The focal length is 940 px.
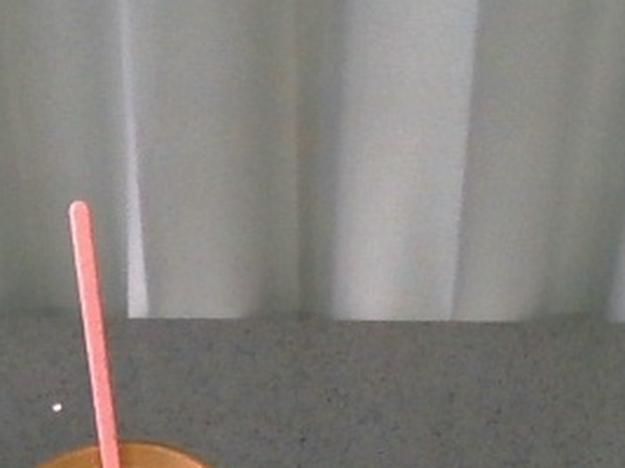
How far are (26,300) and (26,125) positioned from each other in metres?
0.136

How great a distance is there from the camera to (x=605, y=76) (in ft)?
1.916

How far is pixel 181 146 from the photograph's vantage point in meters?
0.576

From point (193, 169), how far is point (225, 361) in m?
0.125

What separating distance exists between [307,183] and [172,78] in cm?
12.4

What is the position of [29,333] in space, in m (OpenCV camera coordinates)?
(-0.192, 0.067, 0.617)

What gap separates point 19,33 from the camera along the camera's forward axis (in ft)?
1.870

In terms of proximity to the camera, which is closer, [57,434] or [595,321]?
[57,434]

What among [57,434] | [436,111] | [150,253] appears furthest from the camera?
[150,253]

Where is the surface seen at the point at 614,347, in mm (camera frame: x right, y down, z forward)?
(197, 75, 624)

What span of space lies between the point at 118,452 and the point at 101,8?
0.325 m

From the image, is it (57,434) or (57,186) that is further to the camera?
(57,186)

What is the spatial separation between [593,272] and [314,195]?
201mm

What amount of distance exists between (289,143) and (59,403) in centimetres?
21.7

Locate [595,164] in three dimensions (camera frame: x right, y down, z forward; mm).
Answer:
(182, -45, 617)

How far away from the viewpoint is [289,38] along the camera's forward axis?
0.567 metres

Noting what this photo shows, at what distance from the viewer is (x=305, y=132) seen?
606 millimetres

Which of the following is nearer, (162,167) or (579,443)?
(579,443)

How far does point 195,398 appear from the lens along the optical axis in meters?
0.563

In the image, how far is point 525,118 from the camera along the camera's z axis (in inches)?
22.69

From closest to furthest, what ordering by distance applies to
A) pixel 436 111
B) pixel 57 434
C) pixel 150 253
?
pixel 57 434
pixel 436 111
pixel 150 253

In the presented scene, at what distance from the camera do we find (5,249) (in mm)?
636

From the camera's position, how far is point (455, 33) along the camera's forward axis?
0.542 metres
